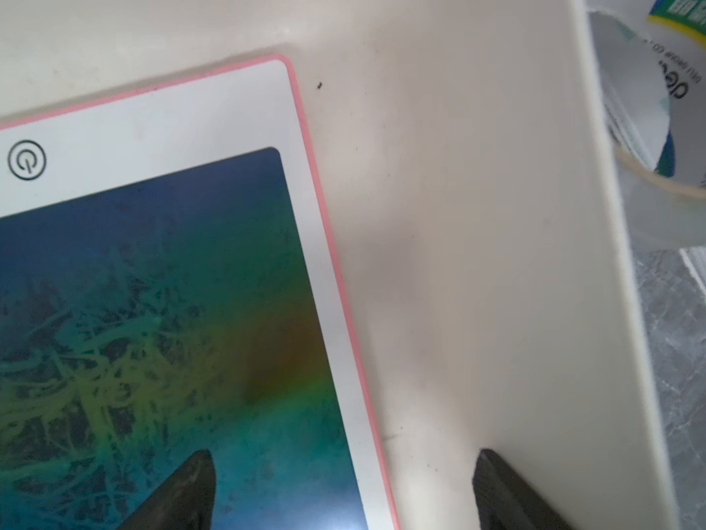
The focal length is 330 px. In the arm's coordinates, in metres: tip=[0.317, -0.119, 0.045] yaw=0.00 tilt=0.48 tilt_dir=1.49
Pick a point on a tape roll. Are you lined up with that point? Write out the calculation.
Tape roll: pixel (701, 155)
Going straight down, the gripper lands at: (344, 436)
Gap right in the image ≈ 0.125 m
Gap up in the image ≈ 0.094 m
Image right, in the arm's axes = (cos(yaw), sin(yaw)) = (cos(0.00), sin(0.00)) = (1.000, 0.000)
Image up, in the arm's axes = (-sin(yaw), cos(yaw)) = (0.000, 1.000)
Move = gap right × image right + gap up × image up = 0.125 × (1.000, 0.000) + 0.094 × (0.000, 1.000) = (0.125, 0.094) m
Goal = tip + move = (0.317, -0.119) + (0.125, 0.094) = (0.442, -0.025) m
Length of the move = √(0.125² + 0.094²) = 0.156 m
Lined up (within 0.02 m)? 0.156 ≥ 0.02, so no
